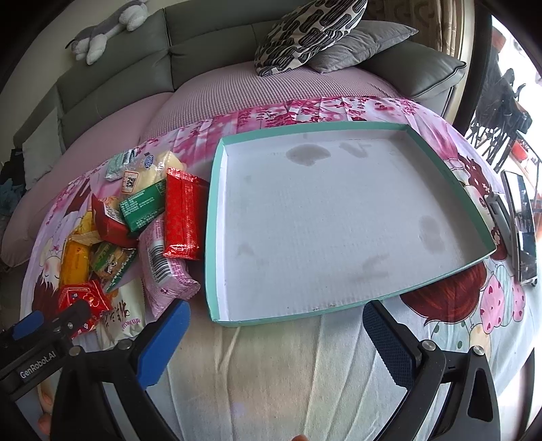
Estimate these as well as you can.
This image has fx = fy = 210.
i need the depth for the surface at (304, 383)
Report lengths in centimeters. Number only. 13.1
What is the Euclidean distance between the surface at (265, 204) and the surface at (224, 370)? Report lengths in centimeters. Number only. 16.8
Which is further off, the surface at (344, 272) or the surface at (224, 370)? surface at (344, 272)
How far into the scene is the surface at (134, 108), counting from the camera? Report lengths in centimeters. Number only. 59.3
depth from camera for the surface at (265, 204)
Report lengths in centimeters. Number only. 22.2
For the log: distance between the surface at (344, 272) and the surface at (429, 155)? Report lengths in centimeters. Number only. 22.6
